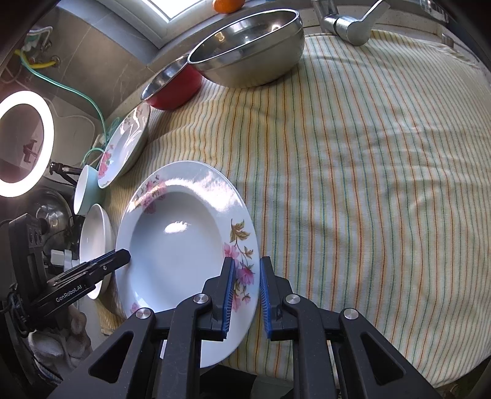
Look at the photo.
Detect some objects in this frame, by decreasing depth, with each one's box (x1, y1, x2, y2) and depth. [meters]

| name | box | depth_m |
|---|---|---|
| white bowl | [79, 204, 115, 299] | 0.303 |
| stainless steel bowl | [141, 54, 188, 101] | 0.252 |
| red metal bowl | [141, 55, 203, 110] | 0.207 |

